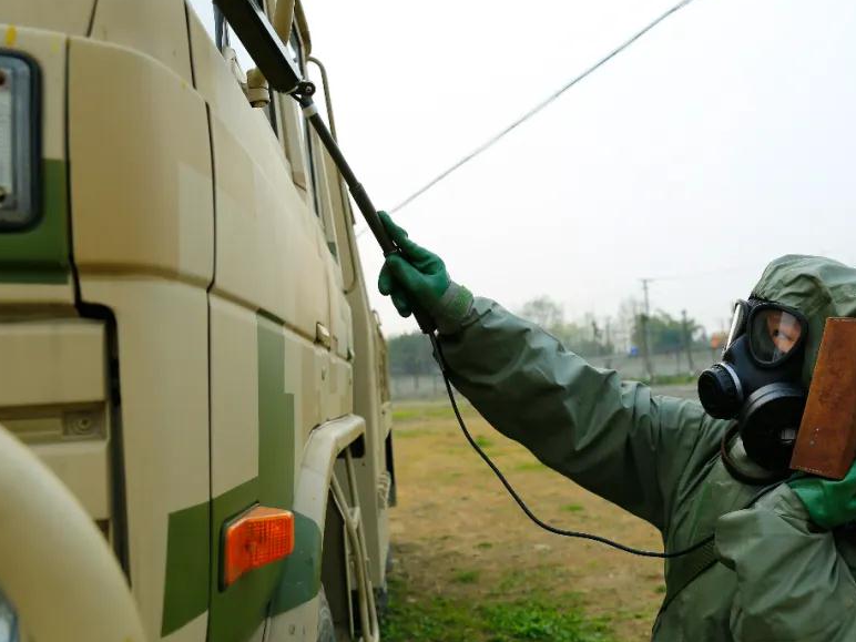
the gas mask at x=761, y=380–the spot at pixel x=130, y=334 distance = 1.08 m
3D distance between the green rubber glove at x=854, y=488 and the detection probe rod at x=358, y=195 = 0.89 m
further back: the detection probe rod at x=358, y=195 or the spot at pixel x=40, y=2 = The detection probe rod at x=358, y=195
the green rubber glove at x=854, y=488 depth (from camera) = 1.59 m
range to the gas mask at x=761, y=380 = 1.79 m
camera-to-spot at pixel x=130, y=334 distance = 1.06 m
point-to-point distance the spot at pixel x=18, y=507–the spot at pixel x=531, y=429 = 1.17 m
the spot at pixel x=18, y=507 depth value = 0.87 m
